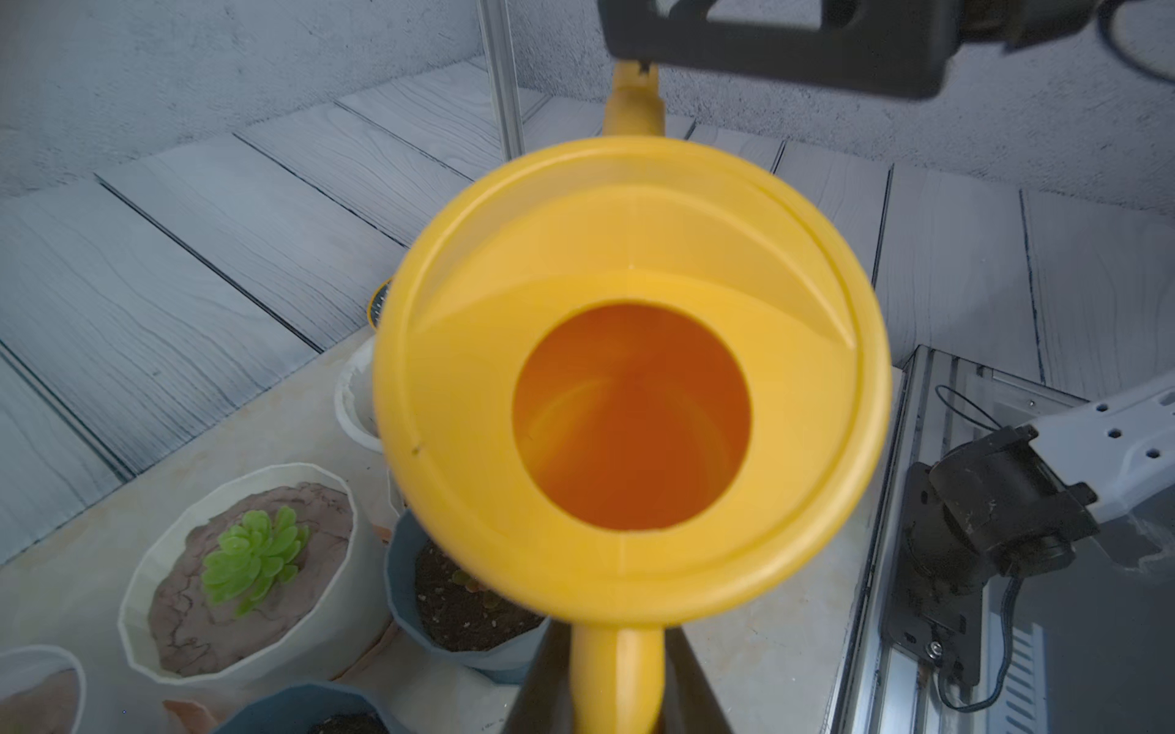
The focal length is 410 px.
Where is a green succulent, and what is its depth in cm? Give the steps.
Position in the image: (254, 558)
Edge pixels: (229, 528), (274, 583)
Apparent size = √((274 - 229)² + (583 - 528)²) = 71 px
True size ≈ 4.8 cm
Distance from the camera = focal length × true size / apparent size = 410 × 4.8 / 71 = 27.7 cm
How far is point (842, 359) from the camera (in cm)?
6.8
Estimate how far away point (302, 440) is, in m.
0.478
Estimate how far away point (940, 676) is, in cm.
33.3
